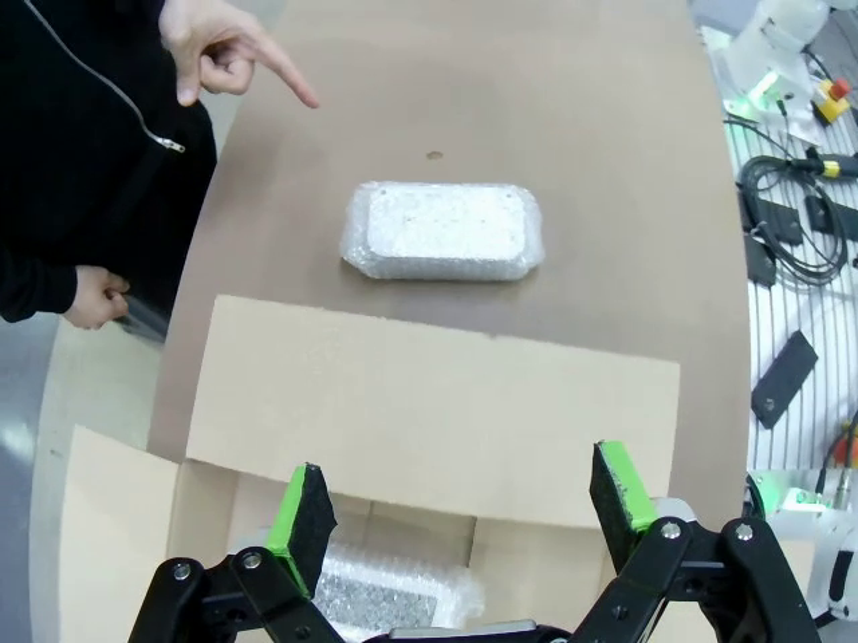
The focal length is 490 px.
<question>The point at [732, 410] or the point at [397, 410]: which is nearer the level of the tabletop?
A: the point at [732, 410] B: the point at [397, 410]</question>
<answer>A: the point at [732, 410]</answer>
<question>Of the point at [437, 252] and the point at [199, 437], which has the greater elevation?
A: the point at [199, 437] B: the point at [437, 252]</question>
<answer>A: the point at [199, 437]</answer>
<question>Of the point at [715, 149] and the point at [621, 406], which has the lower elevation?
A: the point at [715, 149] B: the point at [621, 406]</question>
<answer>A: the point at [715, 149]</answer>
